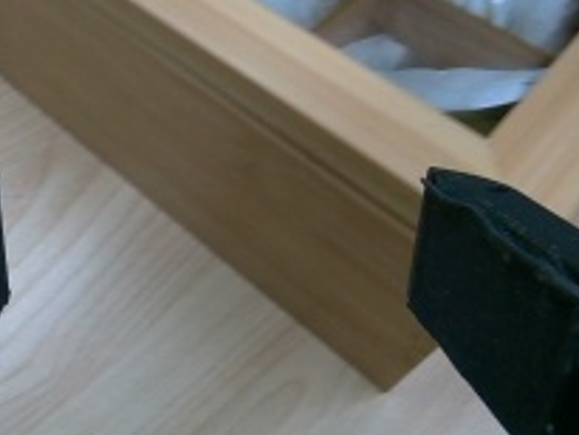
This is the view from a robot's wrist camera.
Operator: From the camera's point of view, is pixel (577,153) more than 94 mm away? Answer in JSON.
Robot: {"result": true}
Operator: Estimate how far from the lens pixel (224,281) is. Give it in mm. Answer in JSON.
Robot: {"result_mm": 213}
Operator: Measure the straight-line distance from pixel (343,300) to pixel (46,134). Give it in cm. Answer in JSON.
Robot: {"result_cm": 13.4}
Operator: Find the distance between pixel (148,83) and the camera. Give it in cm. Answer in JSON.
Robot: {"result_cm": 17.7}
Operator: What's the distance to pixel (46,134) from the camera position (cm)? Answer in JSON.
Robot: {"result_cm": 23.2}
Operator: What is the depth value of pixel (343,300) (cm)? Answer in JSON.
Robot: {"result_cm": 18.5}
